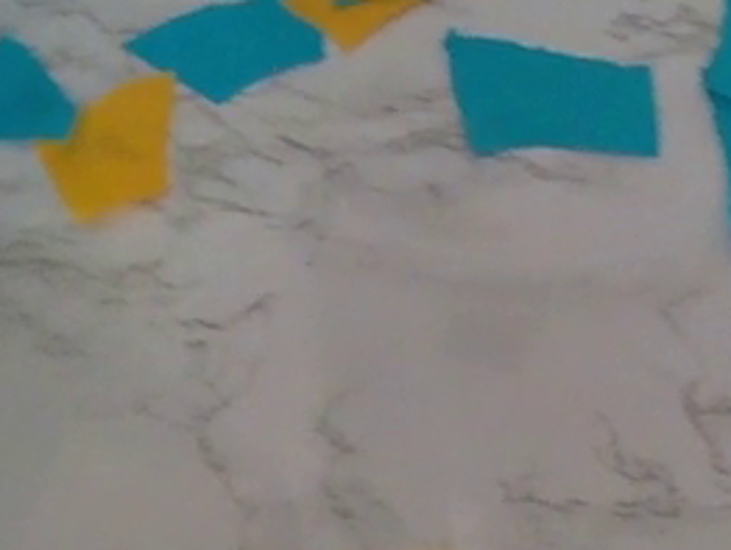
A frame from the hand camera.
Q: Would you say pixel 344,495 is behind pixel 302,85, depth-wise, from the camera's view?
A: No.
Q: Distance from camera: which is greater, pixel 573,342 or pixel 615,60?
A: Pixel 615,60.
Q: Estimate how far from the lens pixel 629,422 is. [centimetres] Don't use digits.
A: Twenty-nine centimetres.
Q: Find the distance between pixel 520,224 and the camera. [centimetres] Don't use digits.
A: Thirty-three centimetres.
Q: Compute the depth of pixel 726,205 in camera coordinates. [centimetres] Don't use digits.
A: Thirty-two centimetres.
